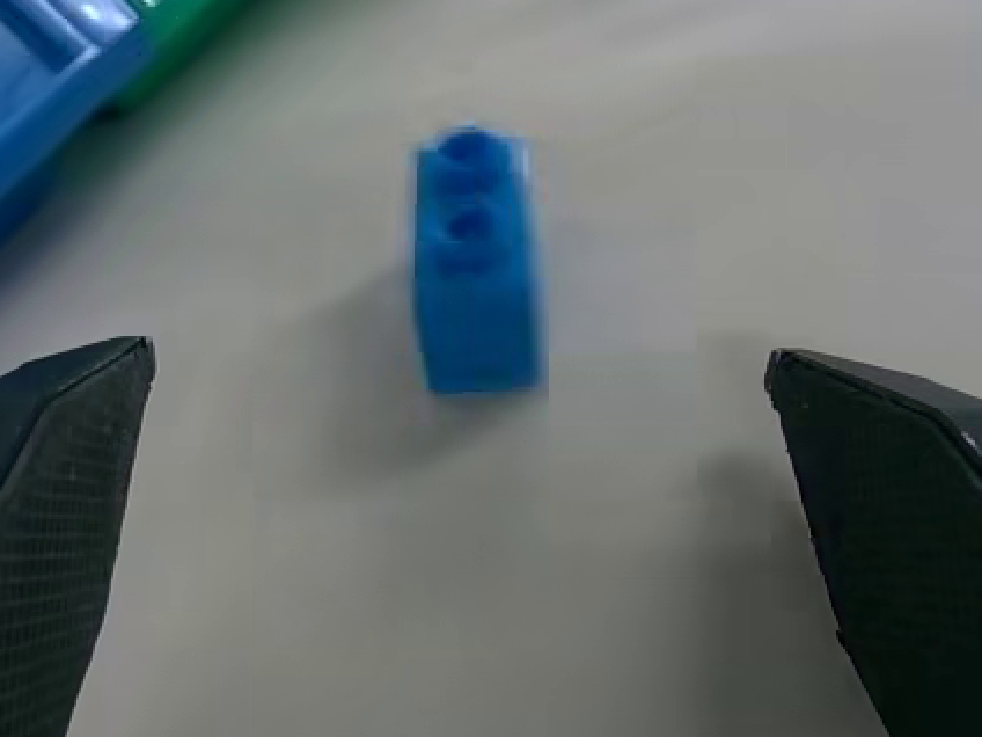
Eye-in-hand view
Q: Can you estimate how long the blue brick near column 475, row 279 is? I need it in cm. Round it.
A: Somewhere around 4 cm.
